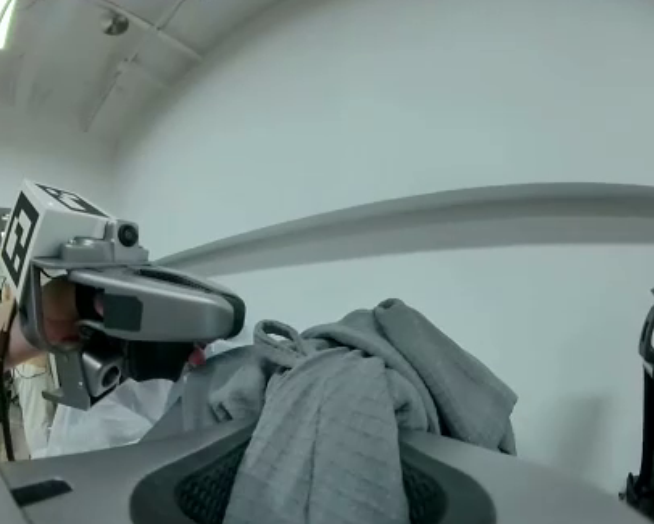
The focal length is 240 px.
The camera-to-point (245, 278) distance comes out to 1.281 m.
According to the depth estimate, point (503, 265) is 0.734 m from the camera.
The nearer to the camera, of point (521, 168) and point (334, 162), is point (521, 168).
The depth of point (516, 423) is 0.608 m.
